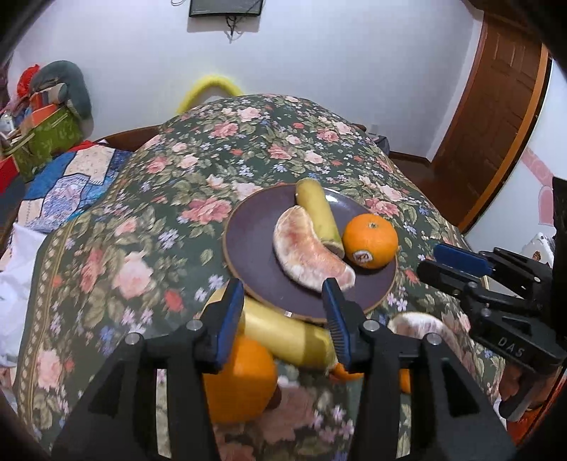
Question: State how much farther from the camera the spot at pixel [142, 265] is than the spot at pixel [368, 339].
Options: 19 centimetres | 11 centimetres | 32 centimetres | 6 centimetres
Answer: 11 centimetres

Question: How far into the scene is the spot at pixel [449, 196], counting from the camera?
Options: 731 centimetres | 346 centimetres | 164 centimetres
Answer: 164 centimetres

Question: how far away is the spot at pixel [319, 220] from the camera in this shot
Options: 189 centimetres | 23 centimetres | 93 centimetres | 46 centimetres
Answer: 23 centimetres

Question: How much deeper does the spot at pixel [384, 92] sit in the image than the spot at pixel [158, 200]?
Options: 109 centimetres | 55 centimetres
Answer: 109 centimetres

Question: Estimate depth: the spot at pixel [442, 106].
Options: 86 centimetres | 144 centimetres
Answer: 144 centimetres

